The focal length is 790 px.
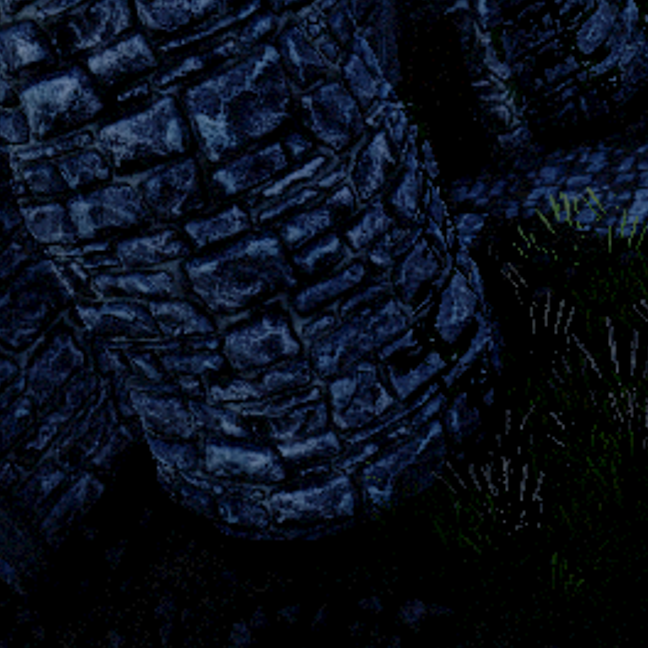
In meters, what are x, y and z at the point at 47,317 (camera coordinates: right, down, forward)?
(-3.49, -0.08, 9.41)

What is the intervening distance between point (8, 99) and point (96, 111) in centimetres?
116

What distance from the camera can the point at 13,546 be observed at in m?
8.85

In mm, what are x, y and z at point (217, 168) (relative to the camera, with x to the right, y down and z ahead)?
(-930, -1307, 6483)

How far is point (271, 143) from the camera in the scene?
6.60 metres

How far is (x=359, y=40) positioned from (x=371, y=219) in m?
1.84

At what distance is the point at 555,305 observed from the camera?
1016 centimetres

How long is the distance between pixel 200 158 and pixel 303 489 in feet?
12.0

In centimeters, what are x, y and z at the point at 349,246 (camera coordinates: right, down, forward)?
(18, -71, 725)

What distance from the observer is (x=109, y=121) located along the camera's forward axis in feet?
21.0

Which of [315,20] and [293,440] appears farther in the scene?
[293,440]

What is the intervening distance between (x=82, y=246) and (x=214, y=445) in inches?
102

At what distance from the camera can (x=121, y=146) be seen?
6.41 m

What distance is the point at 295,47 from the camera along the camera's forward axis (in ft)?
21.0

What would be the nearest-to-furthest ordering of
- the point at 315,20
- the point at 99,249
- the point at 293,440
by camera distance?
the point at 315,20
the point at 99,249
the point at 293,440

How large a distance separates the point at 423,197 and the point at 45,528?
6.02 m

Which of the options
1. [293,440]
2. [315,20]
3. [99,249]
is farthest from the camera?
[293,440]

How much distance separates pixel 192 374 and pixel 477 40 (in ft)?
24.1

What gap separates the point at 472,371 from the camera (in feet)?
28.6

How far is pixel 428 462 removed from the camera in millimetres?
8436

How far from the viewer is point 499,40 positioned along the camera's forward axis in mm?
12149
